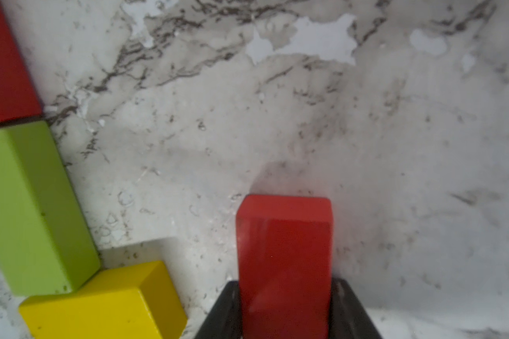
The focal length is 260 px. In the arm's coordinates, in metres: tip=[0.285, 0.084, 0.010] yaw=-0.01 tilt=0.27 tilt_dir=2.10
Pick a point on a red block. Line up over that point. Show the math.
Red block: at (284, 226)
Spot straight below the gripper: (281, 297)
Gap right in the image ≈ 0.002 m
Gap up in the image ≈ 0.033 m
Image right, in the arm's axes = (cos(yaw), sin(yaw)) = (cos(-0.01), sin(-0.01)) = (1.000, -0.010)
Image up, in the arm's axes = (-sin(yaw), cos(yaw)) = (0.010, 1.000)
Move = gap right × image right + gap up × image up = 0.002 × (1.000, -0.010) + 0.033 × (0.010, 1.000) = (0.002, 0.033) m
Goal = tip + move = (0.285, 0.084) + (0.002, 0.033) = (0.287, 0.117) m
Distance to move = √(0.002² + 0.033²) = 0.033 m
Lined up already (within 0.02 m)? 0.033 ≥ 0.02, so no
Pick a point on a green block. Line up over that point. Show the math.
Green block: at (6, 163)
Spot straight below the gripper: (281, 297)
Gap right in the image ≈ -0.092 m
Gap up in the image ≈ 0.046 m
Image right, in the arm's axes = (cos(yaw), sin(yaw)) = (cos(-0.01), sin(-0.01)) = (1.000, -0.010)
Image up, in the arm's axes = (-sin(yaw), cos(yaw)) = (0.010, 1.000)
Move = gap right × image right + gap up × image up = -0.092 × (1.000, -0.010) + 0.046 × (0.010, 1.000) = (-0.092, 0.047) m
Goal = tip + move = (0.285, 0.084) + (-0.092, 0.047) = (0.193, 0.131) m
Distance to move = √((-0.092)² + 0.047²) = 0.103 m
Lined up already (within 0.02 m)? 0.103 ≥ 0.02, so no
